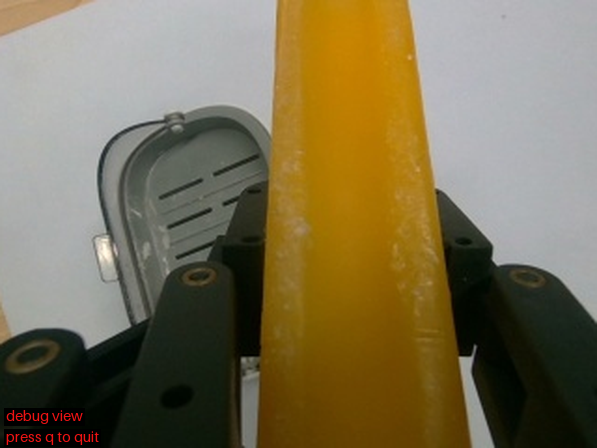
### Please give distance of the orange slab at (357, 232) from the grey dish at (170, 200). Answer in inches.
about 6.1 inches

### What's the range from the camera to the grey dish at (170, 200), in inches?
about 8.2 inches

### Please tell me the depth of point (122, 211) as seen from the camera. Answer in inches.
about 7.7 inches

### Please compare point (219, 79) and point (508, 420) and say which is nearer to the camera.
point (508, 420)

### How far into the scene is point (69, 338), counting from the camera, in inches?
about 2.5 inches

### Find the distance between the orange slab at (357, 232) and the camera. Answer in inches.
about 2.9 inches

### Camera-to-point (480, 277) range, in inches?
about 3.2 inches

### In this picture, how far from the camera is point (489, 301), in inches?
about 3.0 inches

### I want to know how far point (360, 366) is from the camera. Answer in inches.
about 2.6 inches

